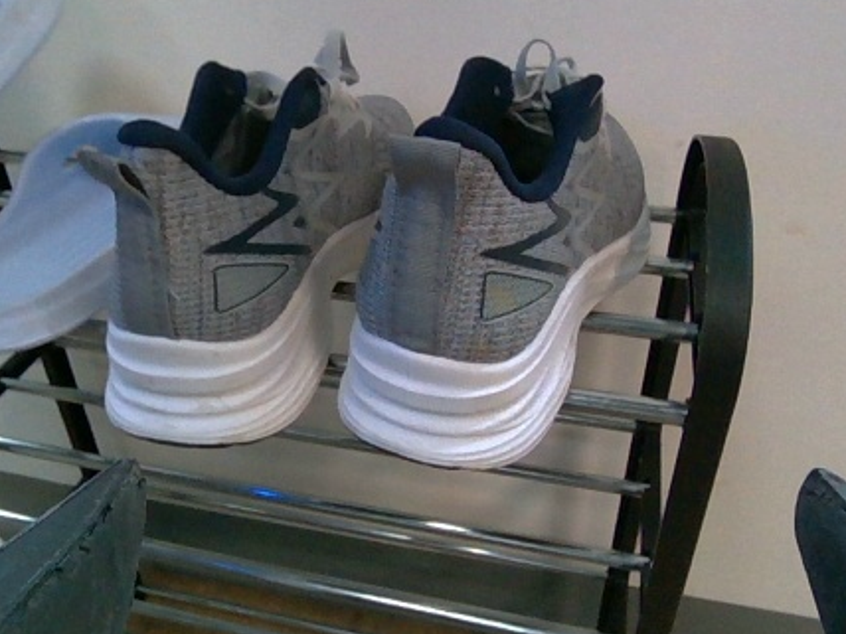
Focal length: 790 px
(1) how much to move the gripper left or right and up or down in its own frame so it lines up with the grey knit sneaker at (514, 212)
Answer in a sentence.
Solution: It's 1.0 in to the right and 1.2 in down in the gripper's frame.
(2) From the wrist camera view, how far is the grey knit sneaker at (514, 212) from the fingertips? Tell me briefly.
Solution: I estimate 6.7 in.
